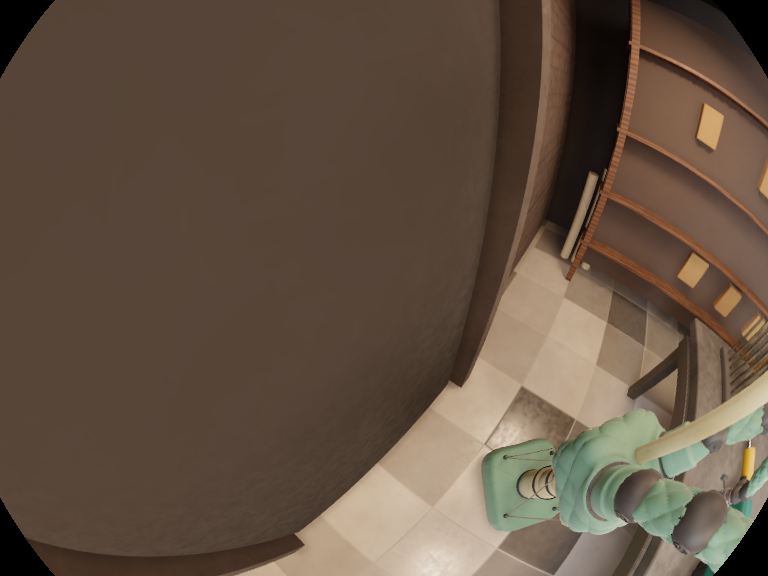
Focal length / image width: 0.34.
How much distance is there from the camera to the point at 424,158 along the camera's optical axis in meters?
0.380

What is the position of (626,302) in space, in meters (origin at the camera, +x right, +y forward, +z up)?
(2.437, 1.854, -0.146)

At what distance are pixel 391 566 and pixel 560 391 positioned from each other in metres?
1.585

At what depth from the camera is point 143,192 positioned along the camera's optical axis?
135 mm

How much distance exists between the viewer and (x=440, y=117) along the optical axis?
1.169 feet

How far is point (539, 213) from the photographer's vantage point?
224.1cm

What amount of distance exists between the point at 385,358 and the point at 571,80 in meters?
2.884

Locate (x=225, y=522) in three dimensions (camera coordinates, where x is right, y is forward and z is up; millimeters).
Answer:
(-434, 421, -642)

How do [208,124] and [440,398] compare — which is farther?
[440,398]

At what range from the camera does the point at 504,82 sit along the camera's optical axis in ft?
1.460

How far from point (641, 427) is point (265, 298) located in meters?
0.970

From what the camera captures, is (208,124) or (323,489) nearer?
(208,124)

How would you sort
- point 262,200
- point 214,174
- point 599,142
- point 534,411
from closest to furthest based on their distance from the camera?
1. point 214,174
2. point 262,200
3. point 534,411
4. point 599,142

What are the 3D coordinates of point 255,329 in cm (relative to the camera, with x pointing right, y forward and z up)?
(-15.6, 29.2, -5.0)

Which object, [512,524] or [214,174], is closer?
[214,174]

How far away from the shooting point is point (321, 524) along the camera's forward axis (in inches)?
42.90

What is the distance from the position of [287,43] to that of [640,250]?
8.661 feet

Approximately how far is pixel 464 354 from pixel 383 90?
4.305 ft

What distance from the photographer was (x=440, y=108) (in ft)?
1.132

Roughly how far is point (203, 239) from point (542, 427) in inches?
75.57

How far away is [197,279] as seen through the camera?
208mm

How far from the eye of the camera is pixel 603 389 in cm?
139.7

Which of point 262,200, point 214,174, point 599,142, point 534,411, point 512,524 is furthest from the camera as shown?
point 599,142
